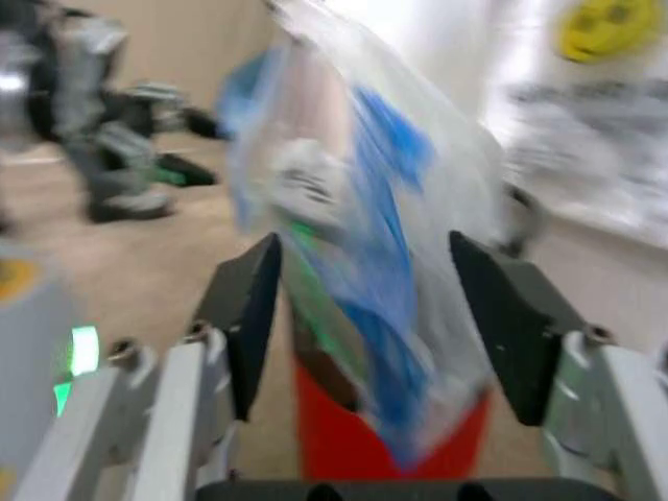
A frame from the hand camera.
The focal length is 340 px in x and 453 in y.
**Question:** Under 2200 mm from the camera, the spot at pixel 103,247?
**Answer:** Yes

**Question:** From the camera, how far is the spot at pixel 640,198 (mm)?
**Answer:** About 371 mm

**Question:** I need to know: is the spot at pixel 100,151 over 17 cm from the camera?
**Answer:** Yes

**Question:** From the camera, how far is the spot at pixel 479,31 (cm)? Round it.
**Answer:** About 58 cm

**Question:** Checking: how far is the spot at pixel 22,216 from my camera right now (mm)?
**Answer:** About 1137 mm

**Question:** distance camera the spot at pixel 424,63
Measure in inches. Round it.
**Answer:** About 27 in

